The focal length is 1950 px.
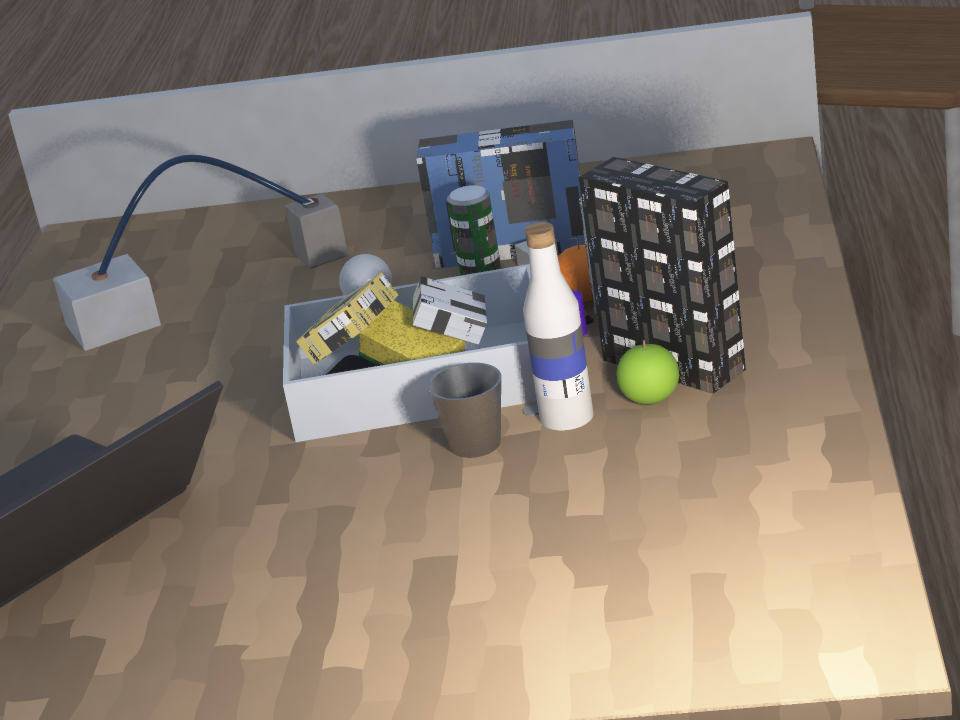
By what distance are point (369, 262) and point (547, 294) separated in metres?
0.433

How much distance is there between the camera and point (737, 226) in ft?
8.256

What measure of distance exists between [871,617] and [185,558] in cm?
70.8

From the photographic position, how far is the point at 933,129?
4.254 m

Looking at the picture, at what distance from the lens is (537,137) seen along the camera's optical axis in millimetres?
2469

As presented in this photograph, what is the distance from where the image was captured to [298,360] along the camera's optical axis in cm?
232.8

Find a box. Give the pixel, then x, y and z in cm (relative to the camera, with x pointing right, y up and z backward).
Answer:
[665,267], at (20.1, 10.0, -211.4)

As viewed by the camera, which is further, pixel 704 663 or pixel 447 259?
pixel 447 259

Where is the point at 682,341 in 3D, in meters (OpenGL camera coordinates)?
(0.223, 0.020, -2.148)

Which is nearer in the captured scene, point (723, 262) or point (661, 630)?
point (661, 630)

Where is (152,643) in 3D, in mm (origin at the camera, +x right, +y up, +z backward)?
(-318, -276, -1893)

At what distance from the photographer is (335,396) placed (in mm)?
2172

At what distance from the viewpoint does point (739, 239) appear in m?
2.482

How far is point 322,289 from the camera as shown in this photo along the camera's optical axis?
2.535 meters

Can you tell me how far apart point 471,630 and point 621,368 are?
42.0cm

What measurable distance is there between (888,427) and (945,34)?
0.752 m

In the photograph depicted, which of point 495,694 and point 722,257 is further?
point 722,257

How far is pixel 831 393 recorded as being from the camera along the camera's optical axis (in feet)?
6.942
